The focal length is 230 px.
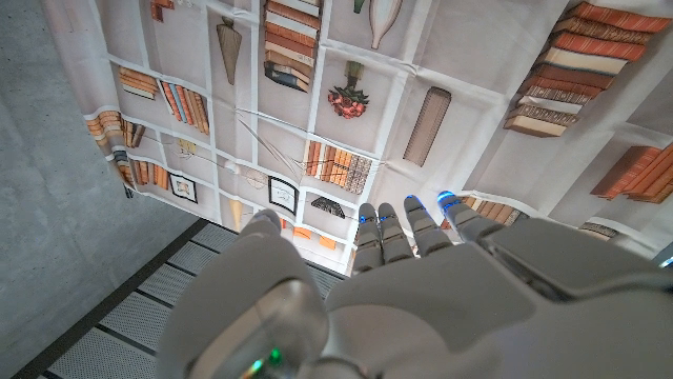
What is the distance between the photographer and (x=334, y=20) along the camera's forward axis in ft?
1.57

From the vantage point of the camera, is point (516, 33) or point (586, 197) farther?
point (586, 197)

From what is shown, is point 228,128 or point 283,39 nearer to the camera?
point 283,39

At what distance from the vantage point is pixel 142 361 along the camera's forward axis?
41.54 inches

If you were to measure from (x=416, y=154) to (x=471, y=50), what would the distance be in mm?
212

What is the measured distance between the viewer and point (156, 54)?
63.6 cm

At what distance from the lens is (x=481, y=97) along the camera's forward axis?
45.8 cm

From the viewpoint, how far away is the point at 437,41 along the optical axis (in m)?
0.46

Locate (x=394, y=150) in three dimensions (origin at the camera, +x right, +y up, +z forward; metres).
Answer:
(0.144, 0.118, 0.587)

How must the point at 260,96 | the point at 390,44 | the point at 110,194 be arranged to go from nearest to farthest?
the point at 390,44
the point at 260,96
the point at 110,194

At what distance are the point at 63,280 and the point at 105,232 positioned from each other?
0.22m

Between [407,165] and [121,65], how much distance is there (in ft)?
2.79

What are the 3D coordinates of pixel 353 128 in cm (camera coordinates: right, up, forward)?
(4.1, 16.6, 58.4)

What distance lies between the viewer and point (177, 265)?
1.45 m

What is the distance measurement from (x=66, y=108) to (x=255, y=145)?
0.74 meters

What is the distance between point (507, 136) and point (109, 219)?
1572 millimetres

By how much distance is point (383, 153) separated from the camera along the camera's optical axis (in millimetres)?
595

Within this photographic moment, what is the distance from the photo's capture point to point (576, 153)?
0.47 metres

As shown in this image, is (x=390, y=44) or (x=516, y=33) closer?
(x=516, y=33)

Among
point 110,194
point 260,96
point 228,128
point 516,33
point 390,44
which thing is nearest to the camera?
point 516,33

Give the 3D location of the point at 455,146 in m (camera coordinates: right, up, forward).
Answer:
(0.264, 0.111, 0.521)

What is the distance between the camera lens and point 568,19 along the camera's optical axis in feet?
1.24

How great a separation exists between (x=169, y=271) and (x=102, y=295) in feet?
0.98
